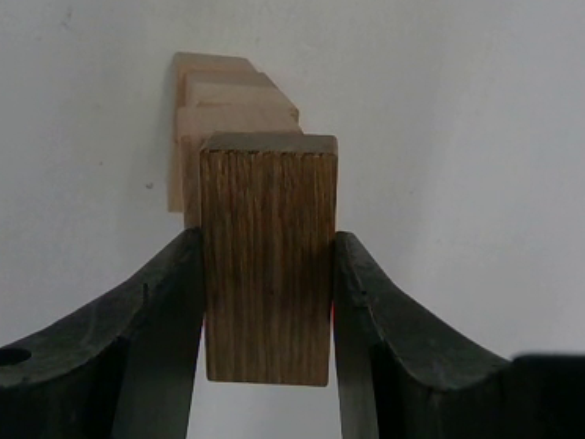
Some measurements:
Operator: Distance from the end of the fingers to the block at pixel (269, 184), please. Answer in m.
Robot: approximately 0.024 m
